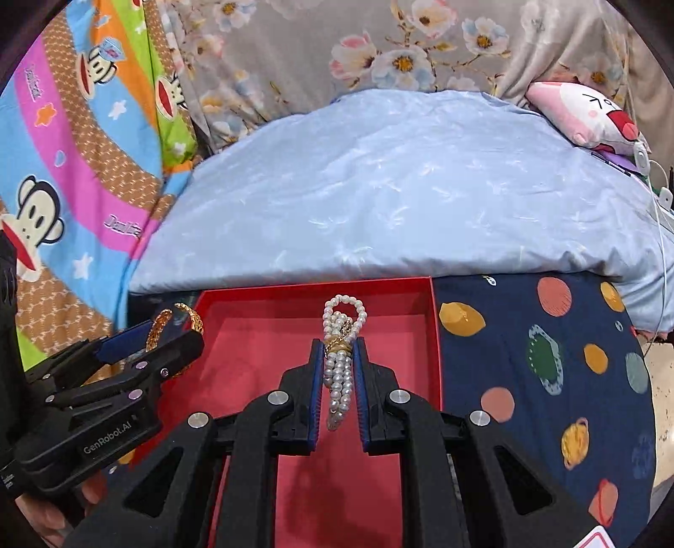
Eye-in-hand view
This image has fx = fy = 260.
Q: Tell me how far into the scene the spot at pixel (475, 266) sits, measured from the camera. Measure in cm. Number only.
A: 23.7
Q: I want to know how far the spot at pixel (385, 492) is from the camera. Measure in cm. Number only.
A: 14.1
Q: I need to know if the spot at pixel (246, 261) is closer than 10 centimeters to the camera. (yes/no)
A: No.
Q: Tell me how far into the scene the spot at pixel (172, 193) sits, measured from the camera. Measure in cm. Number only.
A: 56.1
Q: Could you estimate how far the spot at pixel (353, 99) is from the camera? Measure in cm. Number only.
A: 75.8
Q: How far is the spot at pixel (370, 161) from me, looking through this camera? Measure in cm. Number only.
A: 43.8
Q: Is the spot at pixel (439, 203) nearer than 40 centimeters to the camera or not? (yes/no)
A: Yes.
